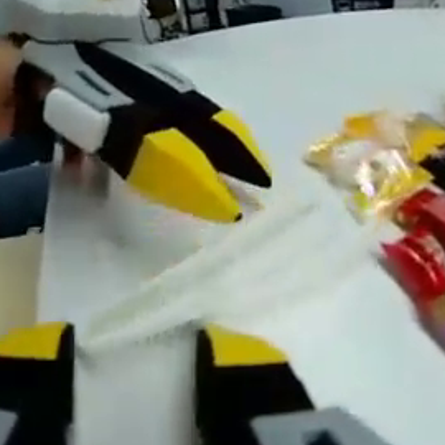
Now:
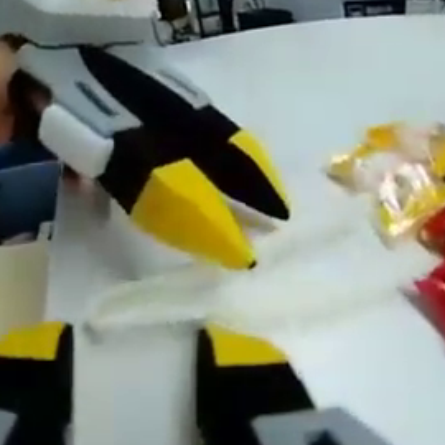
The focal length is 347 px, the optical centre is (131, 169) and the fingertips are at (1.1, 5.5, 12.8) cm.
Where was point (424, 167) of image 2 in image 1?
[400, 152]
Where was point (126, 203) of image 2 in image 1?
[123, 170]
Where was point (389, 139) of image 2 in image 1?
[368, 127]
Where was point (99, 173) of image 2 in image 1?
[98, 147]
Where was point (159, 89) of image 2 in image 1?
[148, 78]
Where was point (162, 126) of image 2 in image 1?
[152, 104]
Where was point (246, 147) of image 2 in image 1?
[228, 124]
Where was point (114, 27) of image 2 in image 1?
[106, 25]
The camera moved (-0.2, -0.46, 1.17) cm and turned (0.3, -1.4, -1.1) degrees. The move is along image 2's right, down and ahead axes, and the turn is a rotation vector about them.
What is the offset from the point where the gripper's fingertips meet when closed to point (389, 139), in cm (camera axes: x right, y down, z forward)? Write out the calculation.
Match in image 1: (368, 127)
Lens distortion: too large to triangulate
Estimated depth: about 18.0 cm
Right of the camera: about 16.8 cm
Down from the camera: about -2.0 cm
Offset = (right, down, depth) - fingertips = (16.8, -2.0, 18.0) - (1.1, 5.5, 12.8) = (15.7, -7.5, 5.2) cm
If I closed now, would that point be between the fingertips? no
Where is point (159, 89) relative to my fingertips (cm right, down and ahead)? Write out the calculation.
Match in image 1: (148, 78)
Lens distortion: small
Corrected for the turn = (148, 78) rotated by (-0.3, 1.4, 1.1) degrees = (158, 80)
Parallax in y = 80 - 89 = -9 px, too small to triangulate
Estimated depth: about 17.1 cm
Right of the camera = (x - centre x) * depth / focal length = (159 - 131) * 17.1 / 347 = 1.4 cm
Down from the camera = (y - centre y) * depth / focal length = (89 - 169) * 17.1 / 347 = -3.9 cm
Offset = (right, down, depth) - fingertips = (1.4, -3.9, 17.1) - (1.1, 5.5, 12.8) = (0.3, -9.4, 4.3) cm
If I closed now, would that point be between the fingertips? no
